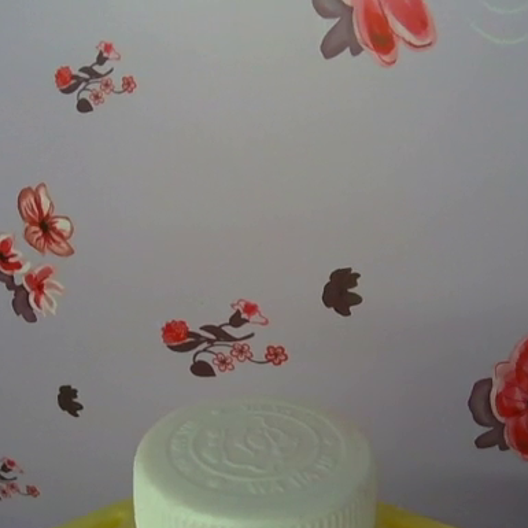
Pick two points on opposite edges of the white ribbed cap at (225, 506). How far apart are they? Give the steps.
True size ≈ 3.0 cm
Endpoints: (135, 506), (375, 506)
Apparent size = 375 - 135 = 240 px
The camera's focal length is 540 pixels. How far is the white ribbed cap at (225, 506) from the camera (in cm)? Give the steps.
Depth = focal length × true size / apparent size = 540 × 3.0 / 240 = 6.8 cm
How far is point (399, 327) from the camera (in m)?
0.43
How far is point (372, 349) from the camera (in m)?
0.45
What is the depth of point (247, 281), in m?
0.46
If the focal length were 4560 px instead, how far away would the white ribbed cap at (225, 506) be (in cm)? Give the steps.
Depth = focal length × true size / apparent size = 4560 × 3.0 / 240 = 57.0 cm
